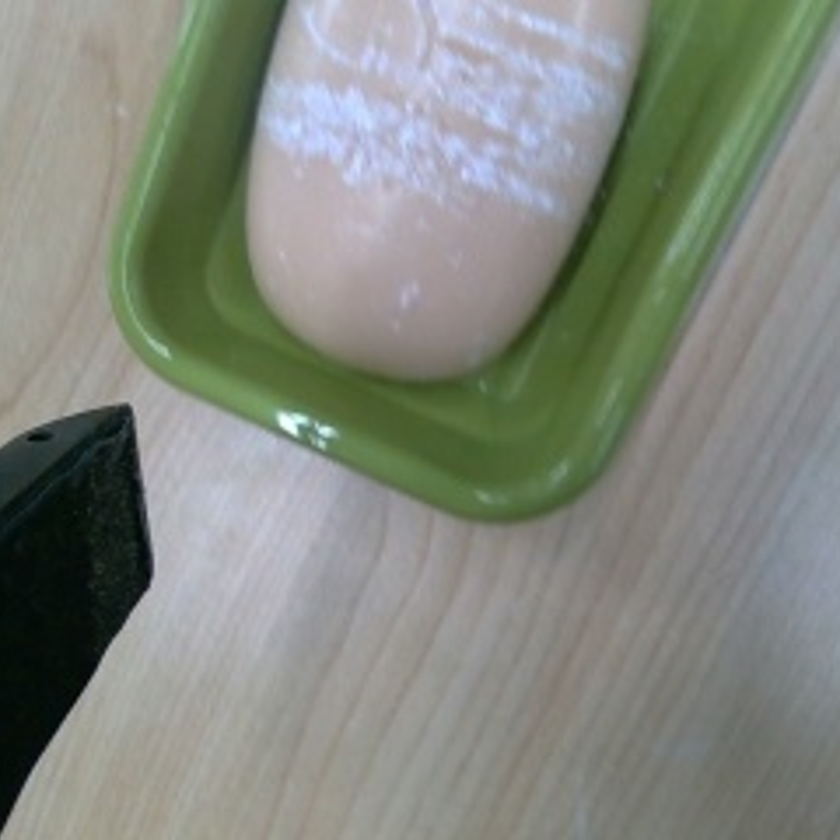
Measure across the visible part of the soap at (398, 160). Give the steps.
Physical size ≈ 5.5 cm
Edges: (257, 128), (584, 203)
Size in the image = √((584 - 257)² + (203 - 128)²) = 335 px
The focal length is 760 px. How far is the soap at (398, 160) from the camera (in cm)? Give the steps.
Distance from the camera = focal length · physical size / size in the image = 760 · 5.5 / 335 = 12.5 cm
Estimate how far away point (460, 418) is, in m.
0.143
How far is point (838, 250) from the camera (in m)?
0.147
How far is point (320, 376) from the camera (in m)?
0.140
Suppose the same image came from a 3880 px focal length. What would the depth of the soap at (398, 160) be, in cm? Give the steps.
Distance from the camera = focal length · physical size / size in the image = 3880 · 5.5 / 335 = 63.7 cm
